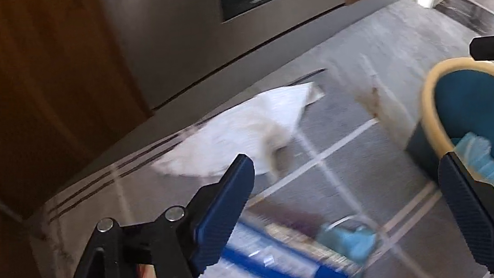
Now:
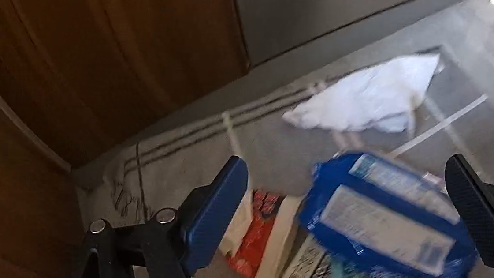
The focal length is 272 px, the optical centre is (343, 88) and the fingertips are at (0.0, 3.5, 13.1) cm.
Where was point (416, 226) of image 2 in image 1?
out of view
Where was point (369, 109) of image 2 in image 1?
[226, 154]
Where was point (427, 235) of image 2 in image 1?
out of view
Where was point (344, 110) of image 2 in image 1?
[206, 155]
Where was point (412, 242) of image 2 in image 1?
out of view
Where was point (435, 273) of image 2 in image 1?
out of view
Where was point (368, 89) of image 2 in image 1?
[228, 131]
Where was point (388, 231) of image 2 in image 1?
out of view
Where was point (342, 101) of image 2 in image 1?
[204, 146]
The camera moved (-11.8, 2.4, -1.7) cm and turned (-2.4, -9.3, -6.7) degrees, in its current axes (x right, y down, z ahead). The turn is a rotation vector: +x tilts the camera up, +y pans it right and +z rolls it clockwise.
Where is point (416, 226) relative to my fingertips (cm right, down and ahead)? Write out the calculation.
Match in image 1: out of view, so can't triangulate
Depth ≈ 20.0 cm
Right of the camera ≈ 6.1 cm
Down from the camera ≈ 11.5 cm
From the fingertips = (right, down, depth) − fingertips = (6.1, 11.5, 20.0) − (0.0, 3.5, 13.1) = (6.1, 8.0, 6.9) cm
Between the fingers? no
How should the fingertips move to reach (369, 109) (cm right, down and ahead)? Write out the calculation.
Match in image 1: (226, 154)
Lens distortion: too large to triangulate
Depth ≈ 30.7 cm
Right of the camera = (x − centre x) × depth / focal length = (369 − 343) × 30.7 / 272 = 2.9 cm
Down from the camera = (y − centre y) × depth / focal length = (109 − 88) × 30.7 / 272 = 2.4 cm
From the fingertips = (right, down, depth) − fingertips = (2.9, 2.4, 30.7) − (0.0, 3.5, 13.1) = (2.9, -1.1, 17.6) cm
Between the fingers? no
